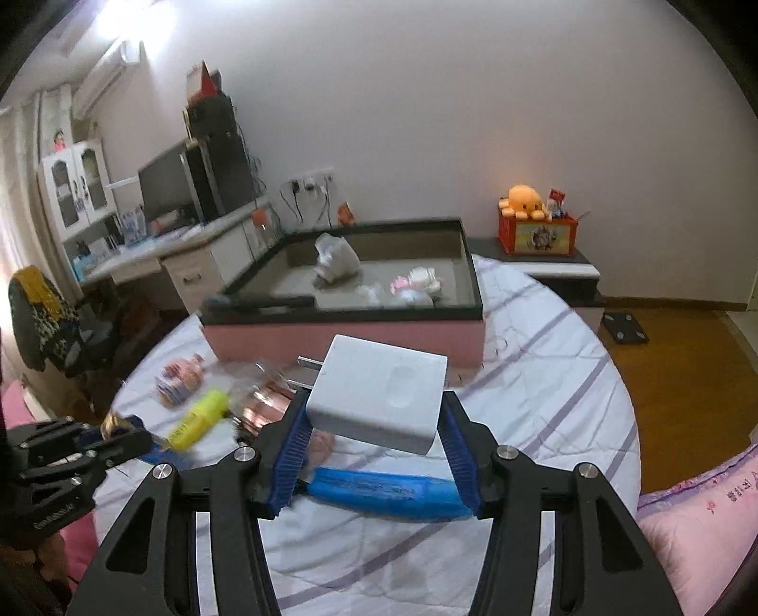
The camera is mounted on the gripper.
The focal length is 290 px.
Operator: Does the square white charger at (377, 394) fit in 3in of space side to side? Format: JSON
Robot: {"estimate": true}
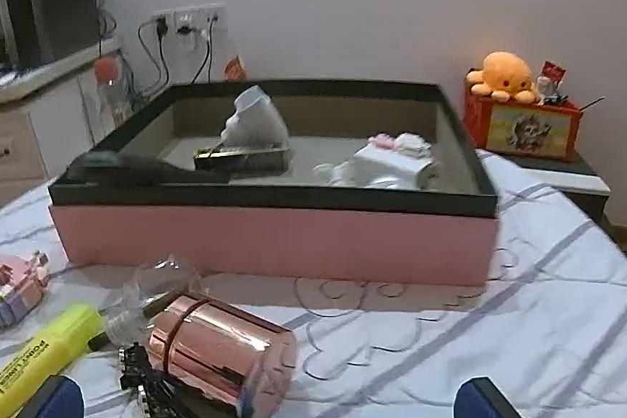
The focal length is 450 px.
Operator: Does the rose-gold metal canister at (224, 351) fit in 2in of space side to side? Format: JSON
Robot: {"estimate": true}
